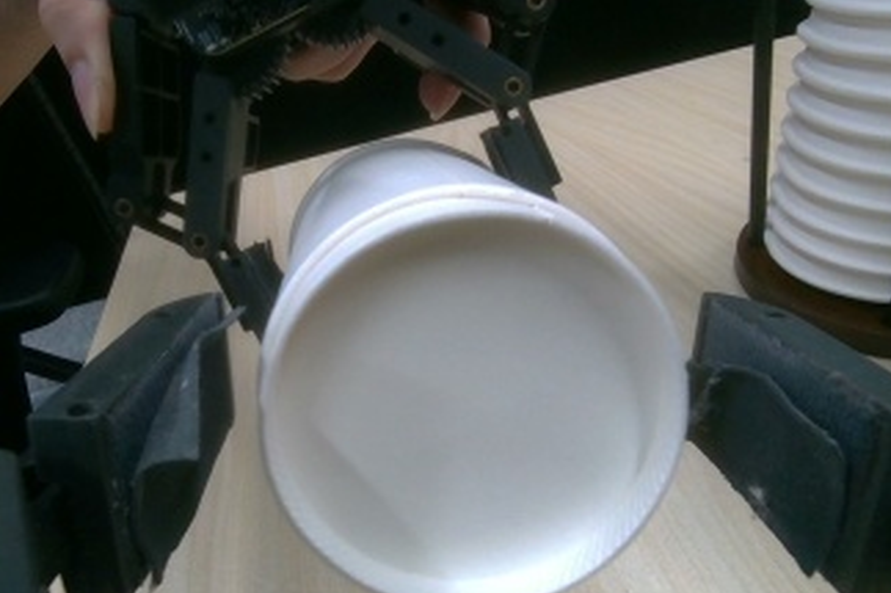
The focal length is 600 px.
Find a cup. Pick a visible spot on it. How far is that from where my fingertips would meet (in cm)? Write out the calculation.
Where the fingertips would meet: at (452, 319), depth: about 11.2 cm
Cup: at (470, 409), depth: about 8.5 cm
Forward = object depth - fingertip depth = 8.5 - 11.2 = -2.7 cm
Right of the fingertips: about 0.0 cm
Down from the fingertips: about 1.1 cm
Distance = sqrt(forward^2 + right^2 + down^2) = sqrt((-2.7)^2 + 0.0^2 + 1.1^2) = 2.9 cm
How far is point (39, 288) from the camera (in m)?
0.362
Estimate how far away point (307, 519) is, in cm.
8.3
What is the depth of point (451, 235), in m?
0.079
